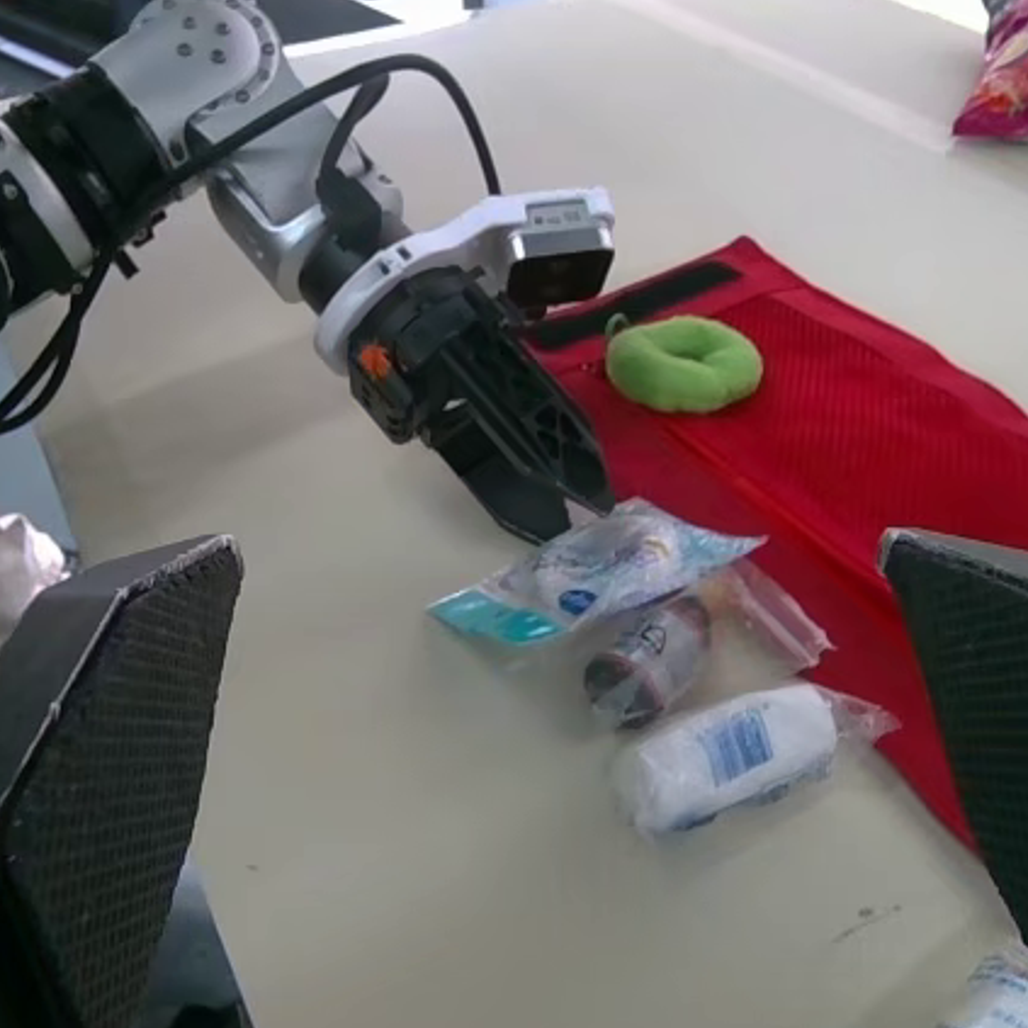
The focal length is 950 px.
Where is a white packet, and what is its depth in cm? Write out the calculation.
Position in the image: (747, 747)
Edge pixels: (735, 698), (769, 800)
Size in the image = sqrt((769 - 735)^2 + (800 - 698)^2) = 108 px
Actual size ≈ 3.2 cm
Distance = focal length * actual size / size in the image = 950 * 3.2 / 108 = 28.1 cm
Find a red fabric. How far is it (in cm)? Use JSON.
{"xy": [866, 436], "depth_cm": 38.9}
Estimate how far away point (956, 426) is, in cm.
38.9
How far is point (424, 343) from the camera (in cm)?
32.3
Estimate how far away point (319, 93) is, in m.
0.35
